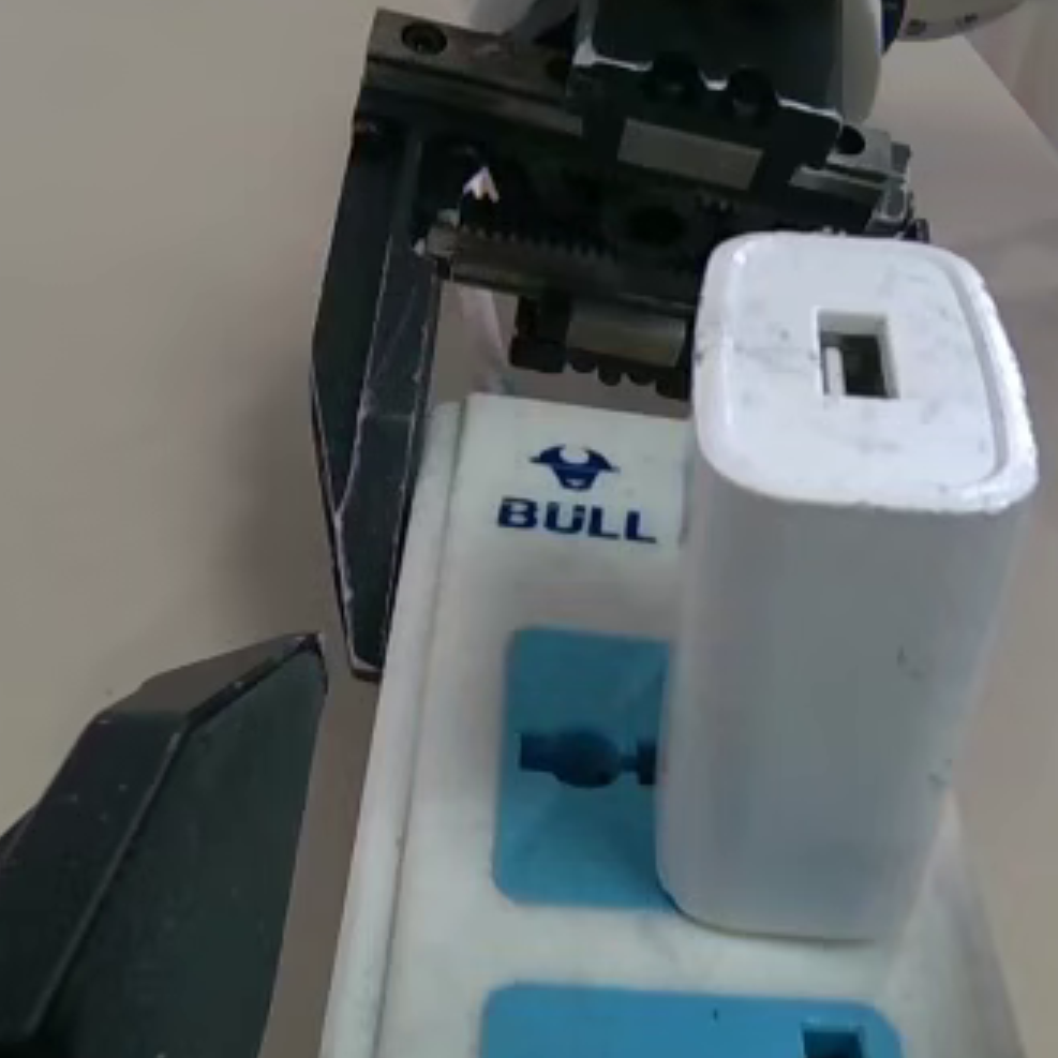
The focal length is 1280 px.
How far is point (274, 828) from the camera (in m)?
0.096
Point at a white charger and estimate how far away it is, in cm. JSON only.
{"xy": [844, 628], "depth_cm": 8.8}
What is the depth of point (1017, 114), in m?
0.374
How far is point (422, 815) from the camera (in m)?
0.112
